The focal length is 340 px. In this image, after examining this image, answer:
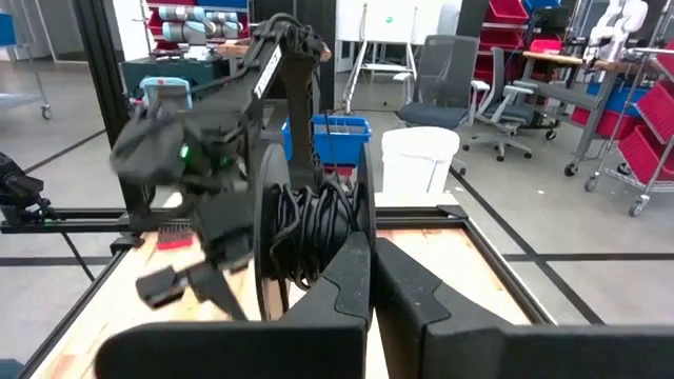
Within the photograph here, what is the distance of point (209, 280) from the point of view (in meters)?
0.312

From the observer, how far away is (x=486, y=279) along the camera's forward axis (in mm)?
640

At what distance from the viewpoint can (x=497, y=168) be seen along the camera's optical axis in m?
3.126

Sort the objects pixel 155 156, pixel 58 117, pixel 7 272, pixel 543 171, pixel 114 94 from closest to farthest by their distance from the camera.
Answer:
pixel 155 156 → pixel 114 94 → pixel 7 272 → pixel 543 171 → pixel 58 117

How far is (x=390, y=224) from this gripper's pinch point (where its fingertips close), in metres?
0.683

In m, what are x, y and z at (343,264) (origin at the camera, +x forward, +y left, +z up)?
(0.081, -0.001, -0.018)

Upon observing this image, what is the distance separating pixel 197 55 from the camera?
7.299 feet

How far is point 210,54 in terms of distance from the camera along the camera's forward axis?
2.273 metres

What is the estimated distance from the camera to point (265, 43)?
46.7cm

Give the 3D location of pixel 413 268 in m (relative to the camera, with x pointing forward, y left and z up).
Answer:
(0.080, -0.017, -0.018)

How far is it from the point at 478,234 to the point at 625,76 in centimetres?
290.4

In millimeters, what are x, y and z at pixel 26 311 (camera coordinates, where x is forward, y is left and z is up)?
(1439, 1327, -510)

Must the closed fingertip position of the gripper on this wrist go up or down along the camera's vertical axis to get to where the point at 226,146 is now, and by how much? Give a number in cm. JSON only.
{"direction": "up", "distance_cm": 6.5}

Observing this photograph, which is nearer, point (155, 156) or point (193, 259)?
point (155, 156)

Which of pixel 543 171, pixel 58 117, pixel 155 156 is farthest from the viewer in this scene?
pixel 58 117

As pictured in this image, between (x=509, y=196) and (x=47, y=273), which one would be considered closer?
(x=47, y=273)

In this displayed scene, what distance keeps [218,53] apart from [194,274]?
2.285 meters

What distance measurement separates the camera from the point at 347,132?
2.148 m

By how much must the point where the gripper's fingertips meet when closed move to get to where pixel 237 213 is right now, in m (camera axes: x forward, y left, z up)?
(0.228, 0.111, -0.003)

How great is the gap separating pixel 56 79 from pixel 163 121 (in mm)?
6706

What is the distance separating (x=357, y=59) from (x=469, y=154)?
80.87 inches

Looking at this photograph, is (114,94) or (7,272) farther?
(7,272)

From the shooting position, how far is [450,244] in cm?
73.6

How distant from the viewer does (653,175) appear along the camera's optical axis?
7.702 ft

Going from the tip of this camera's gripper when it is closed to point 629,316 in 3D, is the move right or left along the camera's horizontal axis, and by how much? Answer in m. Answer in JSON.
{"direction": "right", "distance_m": 1.355}

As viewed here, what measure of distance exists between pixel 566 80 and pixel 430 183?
2.665m

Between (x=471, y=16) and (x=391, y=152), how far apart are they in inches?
117.97
